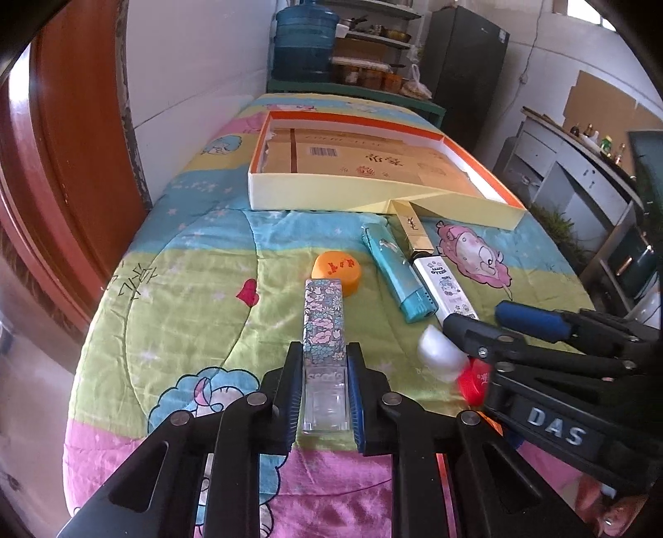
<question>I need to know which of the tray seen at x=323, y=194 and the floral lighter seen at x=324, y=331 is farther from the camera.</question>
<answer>tray</answer>
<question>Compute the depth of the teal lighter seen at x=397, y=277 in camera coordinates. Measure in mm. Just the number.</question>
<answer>158</answer>
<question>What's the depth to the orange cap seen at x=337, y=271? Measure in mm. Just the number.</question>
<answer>153</answer>
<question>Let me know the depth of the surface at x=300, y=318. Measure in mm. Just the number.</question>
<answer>141</answer>
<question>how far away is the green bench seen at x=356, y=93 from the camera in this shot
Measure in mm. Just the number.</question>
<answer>861</answer>
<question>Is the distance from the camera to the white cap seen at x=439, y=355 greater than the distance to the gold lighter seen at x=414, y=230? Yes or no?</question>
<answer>no</answer>
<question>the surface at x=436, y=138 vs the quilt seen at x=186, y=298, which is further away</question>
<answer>surface at x=436, y=138</answer>
